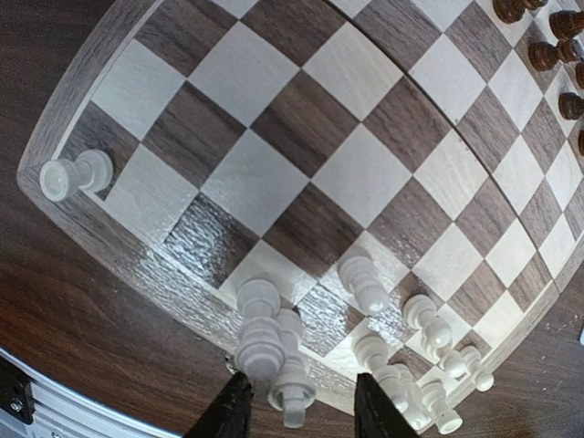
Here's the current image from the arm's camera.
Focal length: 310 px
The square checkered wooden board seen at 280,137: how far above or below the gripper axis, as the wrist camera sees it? Nudge it 72 millimetres up.
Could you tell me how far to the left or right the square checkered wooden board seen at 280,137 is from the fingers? 9 millimetres to the left to line up with the square checkered wooden board seen at 280,137.
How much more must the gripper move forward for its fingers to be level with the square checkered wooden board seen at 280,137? Roughly 51 millimetres.
